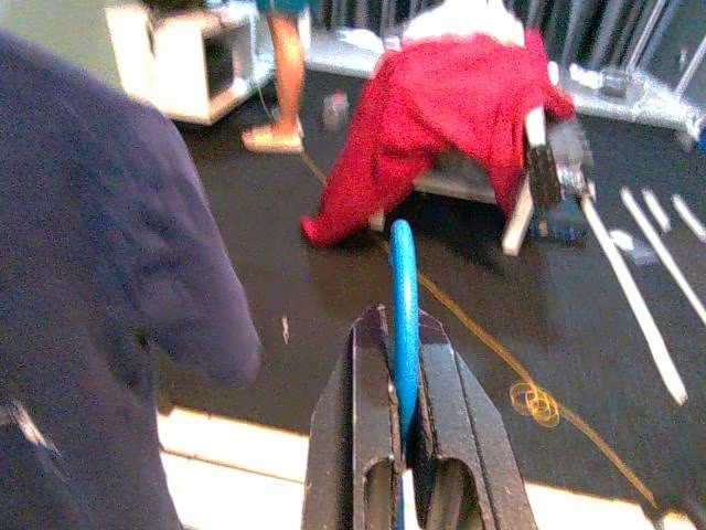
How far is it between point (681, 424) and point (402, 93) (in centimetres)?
96.6

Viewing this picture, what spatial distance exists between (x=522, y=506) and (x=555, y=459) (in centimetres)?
95.3

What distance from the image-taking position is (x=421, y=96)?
3.588ft

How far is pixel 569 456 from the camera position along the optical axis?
87.2cm

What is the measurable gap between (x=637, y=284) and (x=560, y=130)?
53.5 cm

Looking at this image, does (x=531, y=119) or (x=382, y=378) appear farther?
(x=531, y=119)

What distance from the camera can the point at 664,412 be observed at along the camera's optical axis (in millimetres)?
969

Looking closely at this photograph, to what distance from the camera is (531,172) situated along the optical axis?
0.989m

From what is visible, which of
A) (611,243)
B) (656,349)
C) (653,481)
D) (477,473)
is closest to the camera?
(477,473)

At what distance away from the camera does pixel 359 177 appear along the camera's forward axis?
1.140 meters

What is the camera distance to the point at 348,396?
0.243 feet

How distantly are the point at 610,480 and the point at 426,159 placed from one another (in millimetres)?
769

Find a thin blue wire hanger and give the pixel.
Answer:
(403, 277)

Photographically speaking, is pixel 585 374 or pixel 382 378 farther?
pixel 585 374

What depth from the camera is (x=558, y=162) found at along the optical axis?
1.050m

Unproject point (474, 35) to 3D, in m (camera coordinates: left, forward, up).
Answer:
(-0.349, 1.283, 0.633)

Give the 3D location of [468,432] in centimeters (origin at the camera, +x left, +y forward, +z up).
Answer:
(-1.8, 7.0, -2.8)

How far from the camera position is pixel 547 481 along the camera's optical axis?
832 millimetres
